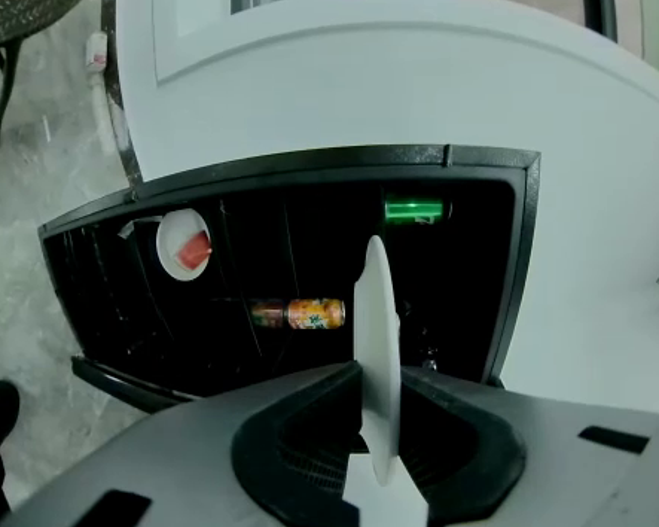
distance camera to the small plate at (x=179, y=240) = 43.5 cm.
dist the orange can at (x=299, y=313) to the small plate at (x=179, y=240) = 29.0 cm.
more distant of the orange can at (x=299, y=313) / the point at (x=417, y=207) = The orange can at (x=299, y=313).
